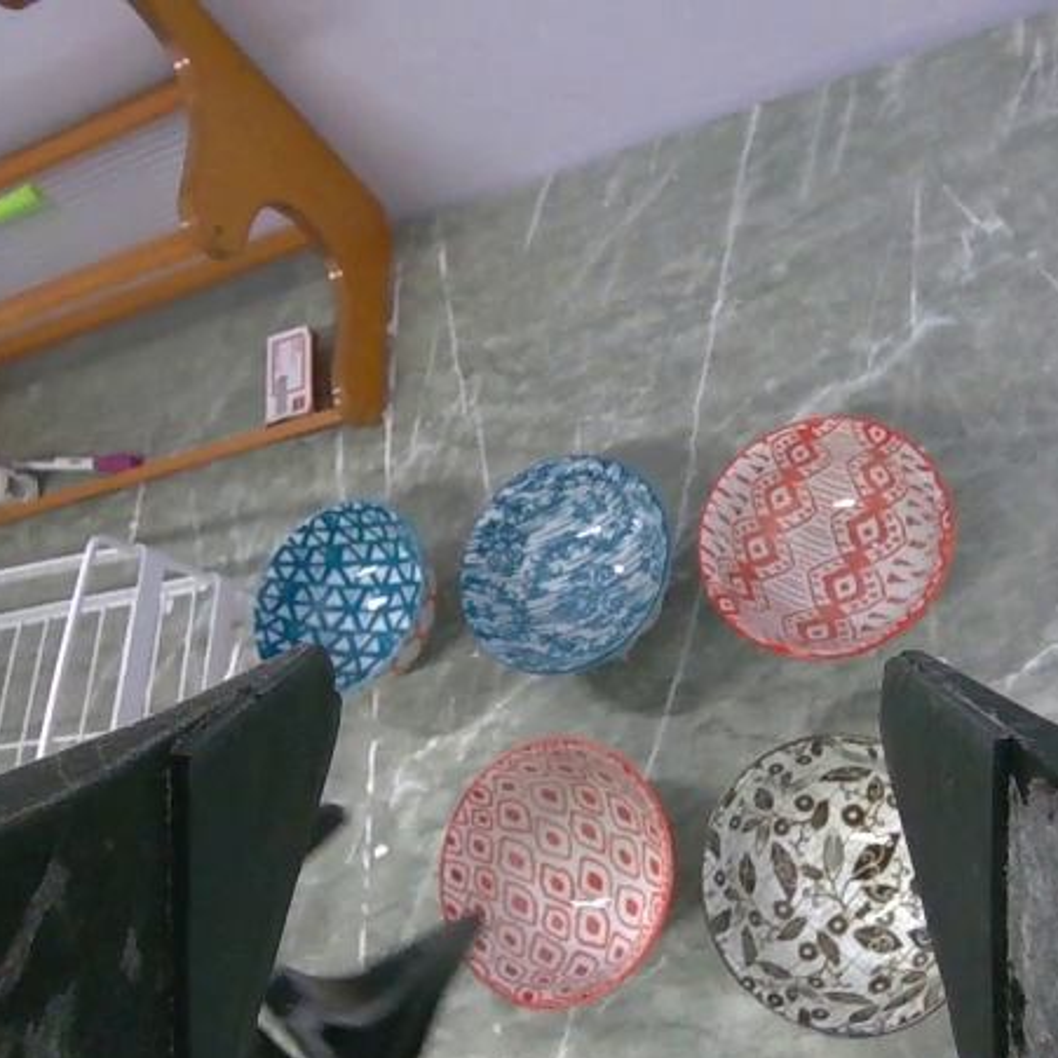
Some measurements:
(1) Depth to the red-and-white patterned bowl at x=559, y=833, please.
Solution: I'd estimate 47.1 cm.
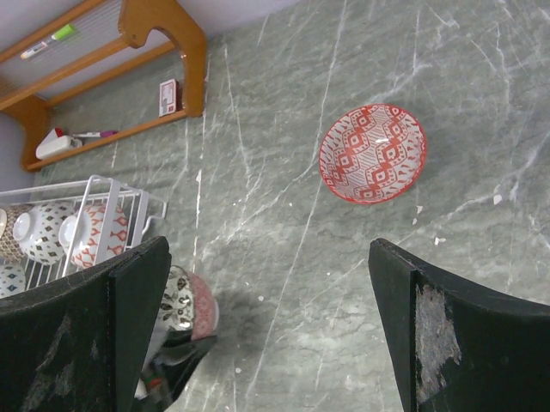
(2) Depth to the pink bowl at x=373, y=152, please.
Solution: I'd estimate 42.1 cm.
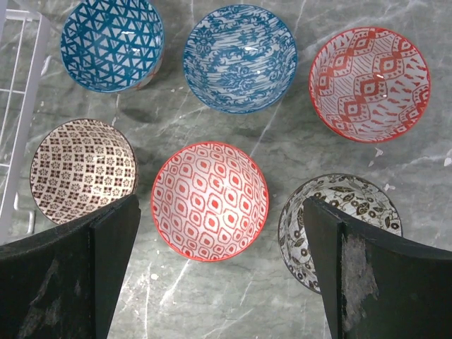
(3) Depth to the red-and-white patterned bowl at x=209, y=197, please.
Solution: I'd estimate 32.3 cm.
